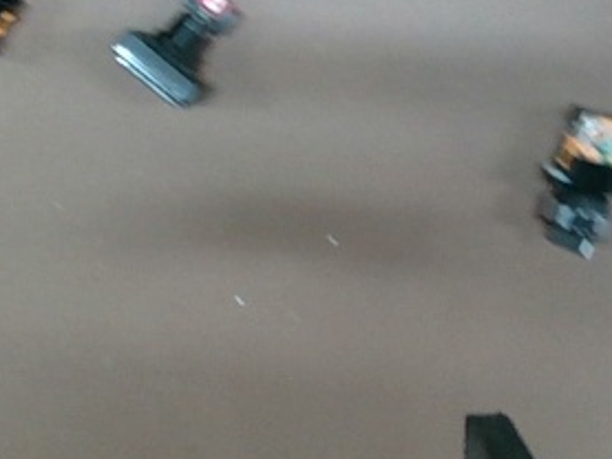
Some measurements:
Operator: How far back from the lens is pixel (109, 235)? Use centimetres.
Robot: Depth: 50.9 centimetres.
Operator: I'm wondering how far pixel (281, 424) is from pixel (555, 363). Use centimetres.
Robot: It's about 17.0 centimetres.
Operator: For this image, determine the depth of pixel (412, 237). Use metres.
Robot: It's about 0.501 metres away.
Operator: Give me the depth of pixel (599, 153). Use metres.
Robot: The depth is 0.456 metres.
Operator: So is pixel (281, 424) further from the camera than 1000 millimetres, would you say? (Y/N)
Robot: N
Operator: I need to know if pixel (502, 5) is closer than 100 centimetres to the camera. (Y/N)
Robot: Y
